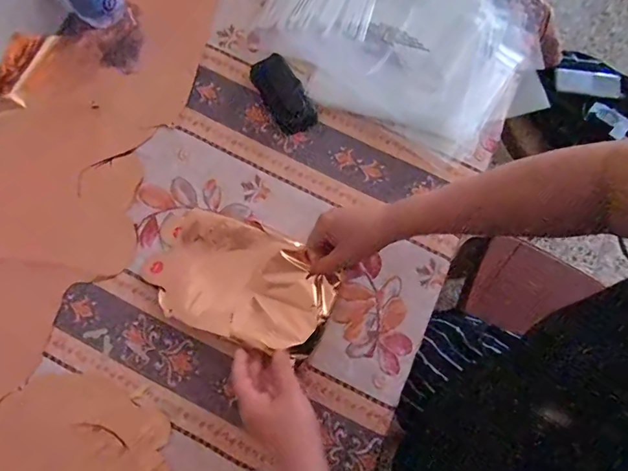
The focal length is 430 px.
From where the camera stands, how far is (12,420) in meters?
0.46

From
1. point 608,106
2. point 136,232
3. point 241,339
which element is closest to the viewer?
point 241,339

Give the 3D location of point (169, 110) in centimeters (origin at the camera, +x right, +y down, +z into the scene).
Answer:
(-18.5, -16.0, 55.2)

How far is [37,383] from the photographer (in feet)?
1.55

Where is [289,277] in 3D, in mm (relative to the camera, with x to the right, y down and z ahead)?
(-29, 49, 497)

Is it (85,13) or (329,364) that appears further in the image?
(85,13)

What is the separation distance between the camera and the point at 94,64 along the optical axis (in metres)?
0.57

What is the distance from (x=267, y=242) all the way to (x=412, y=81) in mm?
280

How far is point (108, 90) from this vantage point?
55.8cm

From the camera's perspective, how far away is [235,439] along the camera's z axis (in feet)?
1.54

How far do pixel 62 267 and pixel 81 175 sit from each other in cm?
11.4

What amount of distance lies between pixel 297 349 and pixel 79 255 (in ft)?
0.92

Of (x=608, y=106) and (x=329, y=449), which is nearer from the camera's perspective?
(x=329, y=449)

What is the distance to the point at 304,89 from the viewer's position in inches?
22.21

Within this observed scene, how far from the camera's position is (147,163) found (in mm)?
537

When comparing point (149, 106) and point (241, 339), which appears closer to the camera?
point (241, 339)

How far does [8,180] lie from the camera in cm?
52.0

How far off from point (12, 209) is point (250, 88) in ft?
1.07

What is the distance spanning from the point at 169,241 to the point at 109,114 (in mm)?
188

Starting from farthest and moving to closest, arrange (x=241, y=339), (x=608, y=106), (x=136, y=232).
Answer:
1. (x=608, y=106)
2. (x=136, y=232)
3. (x=241, y=339)

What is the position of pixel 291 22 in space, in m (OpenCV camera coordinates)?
(-0.030, -0.276, 0.556)

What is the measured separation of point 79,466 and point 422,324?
0.40m

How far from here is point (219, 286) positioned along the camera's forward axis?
0.49 meters
